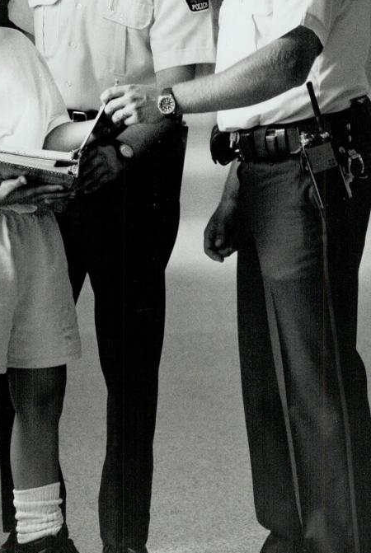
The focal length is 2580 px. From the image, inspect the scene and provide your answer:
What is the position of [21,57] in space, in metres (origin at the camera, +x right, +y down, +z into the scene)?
(-0.31, -0.41, 4.79)

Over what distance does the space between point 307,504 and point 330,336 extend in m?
0.37

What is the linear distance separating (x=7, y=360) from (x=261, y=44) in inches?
31.6

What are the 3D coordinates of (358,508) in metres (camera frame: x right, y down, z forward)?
(0.33, 0.45, 4.97)

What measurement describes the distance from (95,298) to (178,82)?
19.3 inches

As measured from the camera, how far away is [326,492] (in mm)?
4980

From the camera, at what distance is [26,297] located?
193 inches

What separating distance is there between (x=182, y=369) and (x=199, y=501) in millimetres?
562

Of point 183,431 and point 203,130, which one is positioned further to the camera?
point 183,431

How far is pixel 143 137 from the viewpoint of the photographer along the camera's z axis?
475 centimetres

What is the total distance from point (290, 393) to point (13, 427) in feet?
1.86

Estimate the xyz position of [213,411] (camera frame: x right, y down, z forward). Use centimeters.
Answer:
(6, 28, 538)

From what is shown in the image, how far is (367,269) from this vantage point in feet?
17.7

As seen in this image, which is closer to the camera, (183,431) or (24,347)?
(24,347)

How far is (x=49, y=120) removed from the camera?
4817 millimetres

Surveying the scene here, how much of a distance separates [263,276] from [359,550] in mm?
565

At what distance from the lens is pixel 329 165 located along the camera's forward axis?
4700mm

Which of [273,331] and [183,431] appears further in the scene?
[183,431]

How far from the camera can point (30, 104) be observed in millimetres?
4782

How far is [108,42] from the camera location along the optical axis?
490 cm

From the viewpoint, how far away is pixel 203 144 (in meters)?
4.87
